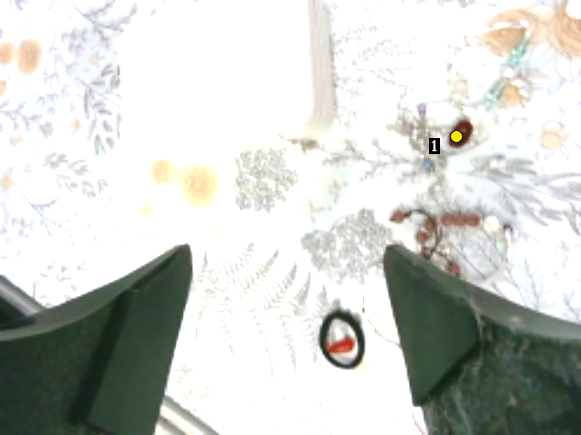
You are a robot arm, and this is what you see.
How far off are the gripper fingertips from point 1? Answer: 159 mm
